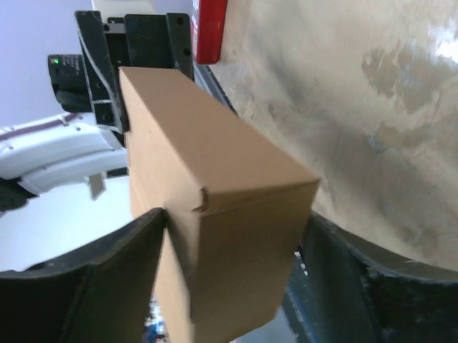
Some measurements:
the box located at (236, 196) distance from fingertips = 58 millimetres.
